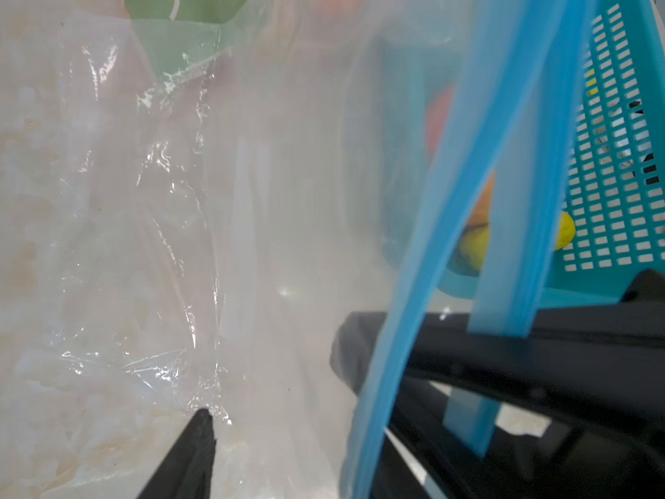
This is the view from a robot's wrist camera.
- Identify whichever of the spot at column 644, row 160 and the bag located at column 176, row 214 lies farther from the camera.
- Probably the spot at column 644, row 160.
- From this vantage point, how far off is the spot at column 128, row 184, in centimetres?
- About 24.9 centimetres.
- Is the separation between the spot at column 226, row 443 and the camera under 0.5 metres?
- yes
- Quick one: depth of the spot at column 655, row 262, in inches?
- It's roughly 12.4 inches from the lens.
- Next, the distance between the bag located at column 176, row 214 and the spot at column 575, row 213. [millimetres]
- Approximately 389 millimetres.
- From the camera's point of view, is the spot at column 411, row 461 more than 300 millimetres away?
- no
